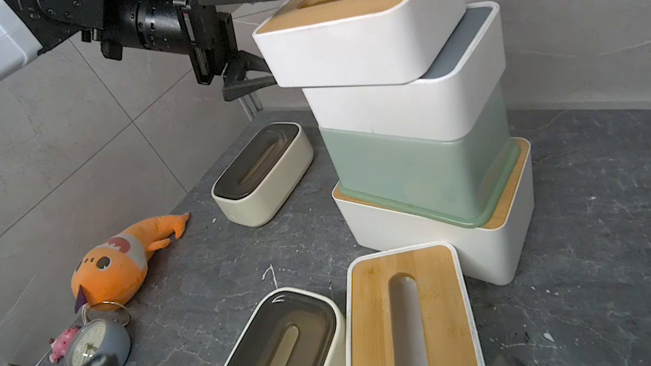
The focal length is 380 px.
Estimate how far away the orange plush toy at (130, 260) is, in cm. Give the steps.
Actual span ≈ 8.5 cm
Edge pixels: (106, 241), (146, 274)
Apparent span = √((146 - 106)² + (274 - 241)²) = 52 px
Distance = focal length × actual span / apparent span = 380 × 8.5 / 52 = 62.1 cm
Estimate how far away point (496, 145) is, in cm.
38.4
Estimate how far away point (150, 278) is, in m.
0.692
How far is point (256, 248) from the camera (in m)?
0.630
